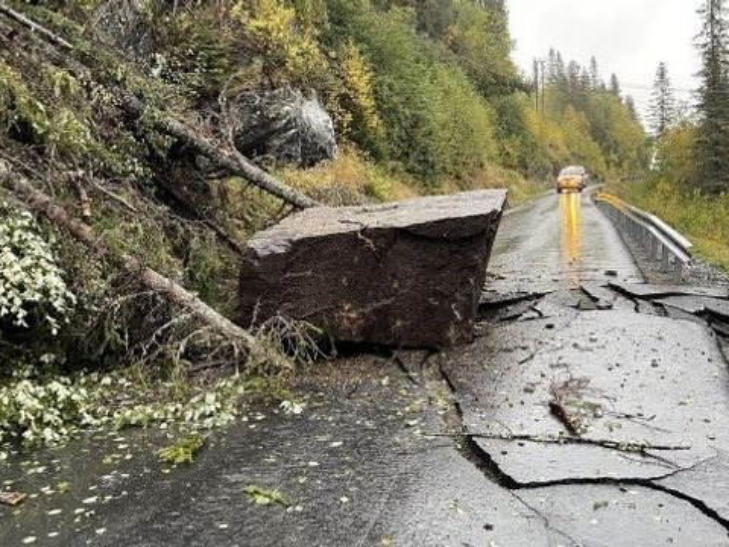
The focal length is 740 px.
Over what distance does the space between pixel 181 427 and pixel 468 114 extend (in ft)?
120

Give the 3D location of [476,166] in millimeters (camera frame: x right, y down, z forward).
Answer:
(6041, -5798, 40417)

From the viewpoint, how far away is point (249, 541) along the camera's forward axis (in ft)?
13.3

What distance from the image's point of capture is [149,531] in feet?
13.9

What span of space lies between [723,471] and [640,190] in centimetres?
4033

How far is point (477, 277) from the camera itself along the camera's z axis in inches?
307

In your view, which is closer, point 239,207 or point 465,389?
point 465,389

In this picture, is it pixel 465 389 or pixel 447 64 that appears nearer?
pixel 465 389

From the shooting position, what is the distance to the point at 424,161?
31280 millimetres

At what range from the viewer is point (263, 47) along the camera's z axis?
1343 cm

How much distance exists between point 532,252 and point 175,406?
9342mm

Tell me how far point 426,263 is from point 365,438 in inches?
96.6

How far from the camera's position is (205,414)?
630cm

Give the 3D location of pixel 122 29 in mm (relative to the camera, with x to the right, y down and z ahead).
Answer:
(-3664, -3686, 11199)

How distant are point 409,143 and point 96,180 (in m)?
22.9

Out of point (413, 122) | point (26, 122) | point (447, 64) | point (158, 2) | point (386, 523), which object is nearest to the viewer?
point (386, 523)

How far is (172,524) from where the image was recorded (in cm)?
430

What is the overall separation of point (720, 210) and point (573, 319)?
19.2 meters

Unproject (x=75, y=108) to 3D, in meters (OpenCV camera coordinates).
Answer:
(-3.43, -1.95, 8.77)

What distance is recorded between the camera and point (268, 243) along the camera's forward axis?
763cm

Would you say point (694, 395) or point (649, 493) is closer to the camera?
point (649, 493)

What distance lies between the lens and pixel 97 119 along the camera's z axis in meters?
9.18

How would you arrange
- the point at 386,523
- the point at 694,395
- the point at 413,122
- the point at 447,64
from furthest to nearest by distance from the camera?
the point at 447,64, the point at 413,122, the point at 694,395, the point at 386,523
